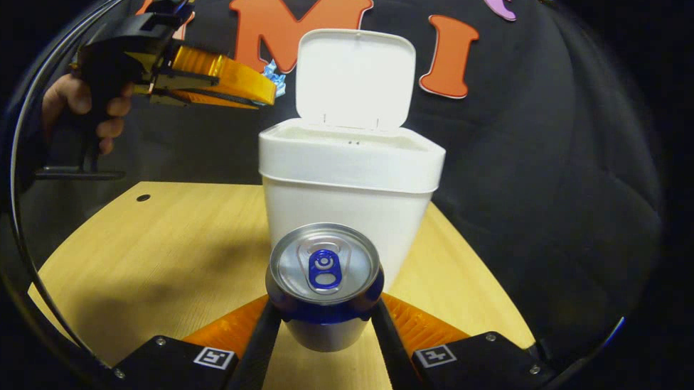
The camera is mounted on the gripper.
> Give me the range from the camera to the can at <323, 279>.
10.5cm.
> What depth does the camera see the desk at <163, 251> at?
Looks like 34.3cm.
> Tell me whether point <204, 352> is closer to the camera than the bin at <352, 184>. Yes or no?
yes
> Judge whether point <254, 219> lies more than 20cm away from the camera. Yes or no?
yes
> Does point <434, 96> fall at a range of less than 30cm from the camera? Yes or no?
no
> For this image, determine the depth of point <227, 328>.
Maybe 8.6cm.
